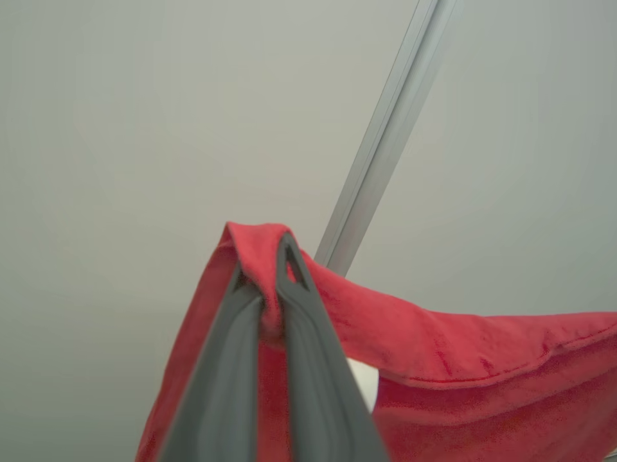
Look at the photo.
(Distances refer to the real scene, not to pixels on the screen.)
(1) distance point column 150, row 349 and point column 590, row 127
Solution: 817 mm.
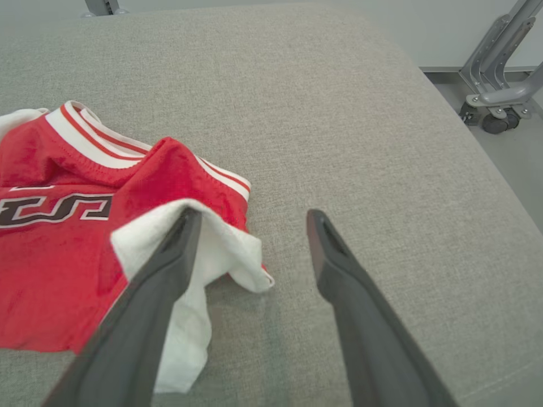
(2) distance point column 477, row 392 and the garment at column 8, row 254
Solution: 301 mm.
